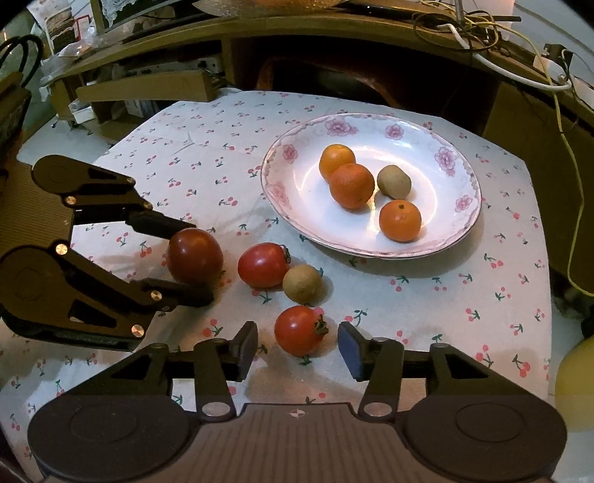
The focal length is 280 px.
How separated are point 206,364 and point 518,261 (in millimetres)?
241

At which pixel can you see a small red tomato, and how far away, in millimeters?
(300,330), 136 millimeters

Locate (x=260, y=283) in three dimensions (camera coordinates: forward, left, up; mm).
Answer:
(180, 26, -14)

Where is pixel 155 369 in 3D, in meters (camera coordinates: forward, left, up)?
(0.066, 0.041, -0.030)

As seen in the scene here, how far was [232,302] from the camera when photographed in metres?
0.185

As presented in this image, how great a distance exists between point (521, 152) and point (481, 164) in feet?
0.316

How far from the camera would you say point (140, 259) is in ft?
0.696

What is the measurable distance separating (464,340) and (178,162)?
32.9cm

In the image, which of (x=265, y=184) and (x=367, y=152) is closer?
(x=265, y=184)

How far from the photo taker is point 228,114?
1.130 ft

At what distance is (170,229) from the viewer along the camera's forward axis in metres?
0.183

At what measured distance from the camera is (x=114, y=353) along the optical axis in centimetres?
16.6

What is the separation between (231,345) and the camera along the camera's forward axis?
0.334 feet

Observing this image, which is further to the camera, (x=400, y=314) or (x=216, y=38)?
(x=216, y=38)

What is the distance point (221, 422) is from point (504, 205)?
0.290 m

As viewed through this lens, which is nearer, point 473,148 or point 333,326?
point 333,326

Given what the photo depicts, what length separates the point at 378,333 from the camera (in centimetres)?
16.3

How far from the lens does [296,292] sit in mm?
168
